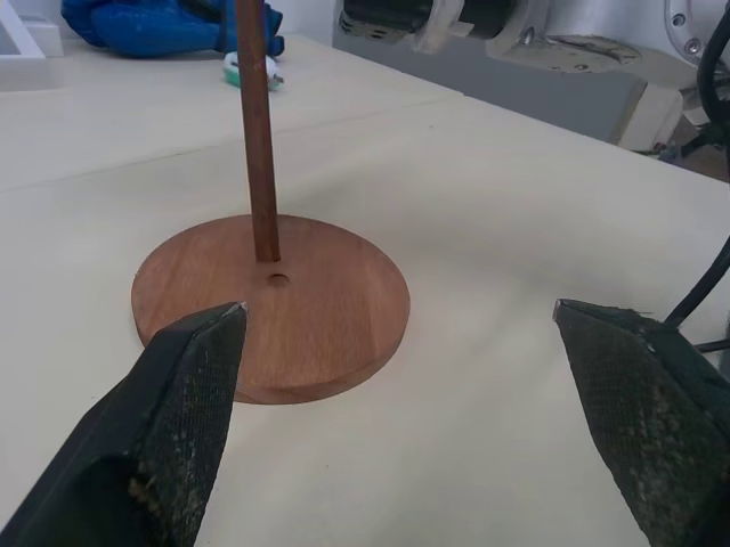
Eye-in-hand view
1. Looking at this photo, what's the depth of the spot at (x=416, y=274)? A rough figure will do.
0.27 meters
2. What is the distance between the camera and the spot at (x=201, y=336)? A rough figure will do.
0.08 meters
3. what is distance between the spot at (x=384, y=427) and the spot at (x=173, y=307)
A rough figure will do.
0.11 meters
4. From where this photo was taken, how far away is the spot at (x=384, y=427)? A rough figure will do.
0.18 meters
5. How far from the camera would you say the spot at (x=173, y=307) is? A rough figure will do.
0.20 meters
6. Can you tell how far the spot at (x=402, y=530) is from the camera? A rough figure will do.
0.14 meters
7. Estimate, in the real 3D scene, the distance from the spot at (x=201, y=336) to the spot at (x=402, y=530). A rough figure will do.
0.11 meters
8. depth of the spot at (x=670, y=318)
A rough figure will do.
0.26 meters
